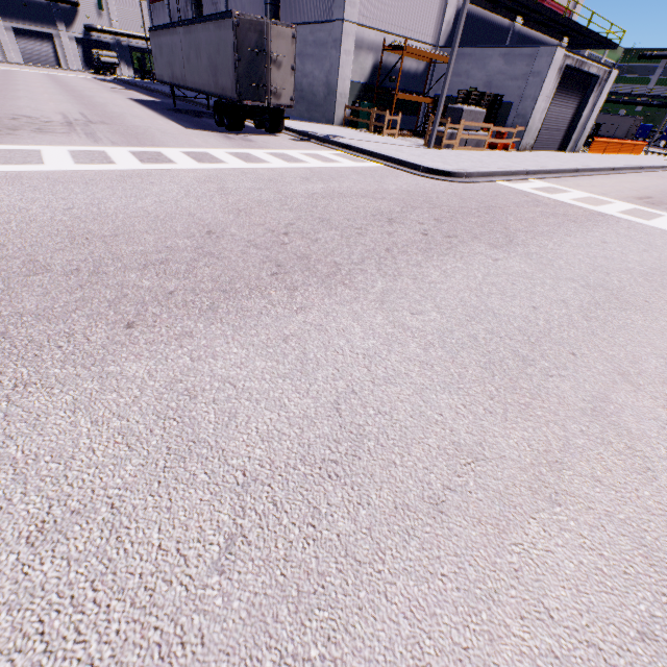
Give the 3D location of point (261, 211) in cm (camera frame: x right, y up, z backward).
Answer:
(-139, 235, -640)

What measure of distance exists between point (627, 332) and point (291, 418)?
14.1 feet

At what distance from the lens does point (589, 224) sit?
839 centimetres

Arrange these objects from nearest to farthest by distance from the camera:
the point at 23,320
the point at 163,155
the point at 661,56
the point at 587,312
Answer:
1. the point at 23,320
2. the point at 587,312
3. the point at 163,155
4. the point at 661,56

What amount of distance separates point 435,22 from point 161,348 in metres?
28.5

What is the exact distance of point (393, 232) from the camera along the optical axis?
6203mm

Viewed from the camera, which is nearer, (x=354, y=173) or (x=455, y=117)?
(x=354, y=173)

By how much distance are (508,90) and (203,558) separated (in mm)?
26369

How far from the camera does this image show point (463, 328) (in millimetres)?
3762

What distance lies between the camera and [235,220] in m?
5.82

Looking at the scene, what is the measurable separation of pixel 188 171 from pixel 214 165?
1.14 meters

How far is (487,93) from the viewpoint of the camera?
62.1 ft

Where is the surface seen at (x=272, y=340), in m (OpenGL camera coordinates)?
(-0.59, -0.07, -3.22)

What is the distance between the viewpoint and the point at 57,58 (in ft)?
184

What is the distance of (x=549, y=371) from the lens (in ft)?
10.8

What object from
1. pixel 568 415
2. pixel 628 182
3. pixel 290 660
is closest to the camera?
pixel 290 660

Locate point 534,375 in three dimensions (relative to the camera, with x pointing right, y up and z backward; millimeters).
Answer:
(1934, -407, -3215)

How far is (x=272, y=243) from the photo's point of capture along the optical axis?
5.17m

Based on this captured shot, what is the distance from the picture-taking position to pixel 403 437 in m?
2.46

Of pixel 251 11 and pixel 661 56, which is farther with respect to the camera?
pixel 661 56

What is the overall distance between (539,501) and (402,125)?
1086 inches

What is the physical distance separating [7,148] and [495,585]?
40.8ft

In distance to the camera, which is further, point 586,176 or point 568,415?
point 586,176
